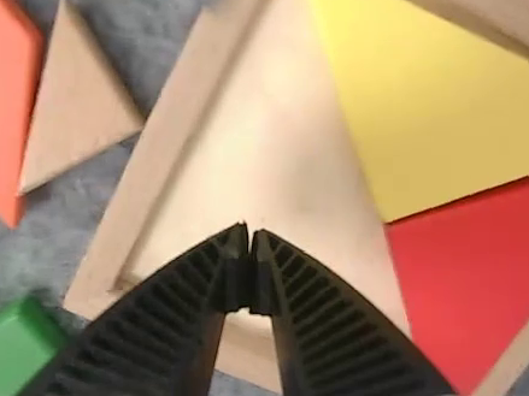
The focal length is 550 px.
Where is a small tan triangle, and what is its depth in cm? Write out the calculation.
Position in the image: (72, 102)
Edges: (36, 95), (144, 120)
Span in pixels = sqrt((144 - 36)**2 + (120 - 95)**2) = 111 px
Actual span ~ 2.6 cm
Distance = focal length * actual span / span in pixels = 550 * 2.6 / 111 = 12.9 cm
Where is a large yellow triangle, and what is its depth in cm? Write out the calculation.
Position in the image: (435, 102)
Edges: (385, 219), (474, 34)
Span in pixels = sqrt((474 - 385)**2 + (219 - 34)**2) = 205 px
Actual span ~ 5.1 cm
Distance = focal length * actual span / span in pixels = 550 * 5.1 / 205 = 13.7 cm
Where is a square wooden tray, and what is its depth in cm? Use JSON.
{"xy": [187, 102], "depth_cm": 13.5}
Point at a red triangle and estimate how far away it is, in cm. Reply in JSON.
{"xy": [494, 269], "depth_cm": 14.7}
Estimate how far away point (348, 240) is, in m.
0.15
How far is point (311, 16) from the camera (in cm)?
13.1
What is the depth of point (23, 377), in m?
0.15
